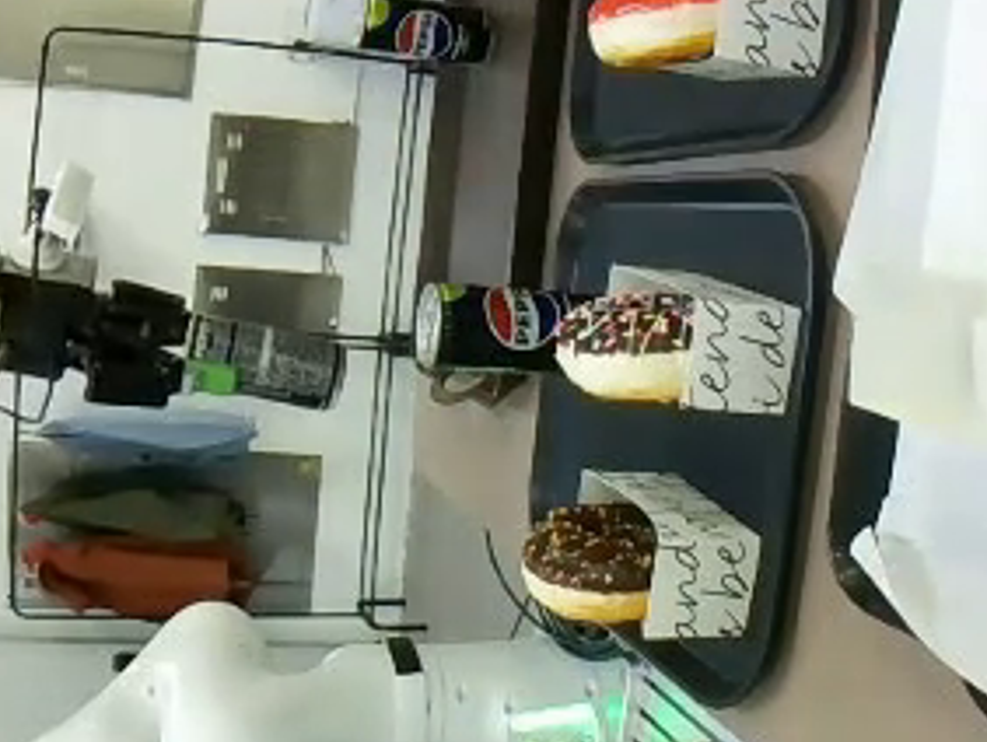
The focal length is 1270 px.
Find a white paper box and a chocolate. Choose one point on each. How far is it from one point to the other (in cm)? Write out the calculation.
White paper box: pixel (708, 554), depth ≈ 59.8 cm
Chocolate: pixel (586, 547), depth ≈ 63.6 cm
Gap in the image plane ≈ 5.8 cm
Depth gap = 63.6 − 59.8 = 3.8 cm
Distance = √(gap in the image plane² + depth gap²) = √(5.8² + 3.8²) = 6.9 cm
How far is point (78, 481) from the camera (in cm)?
393.6
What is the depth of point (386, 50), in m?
1.006
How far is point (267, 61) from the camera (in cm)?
388.1
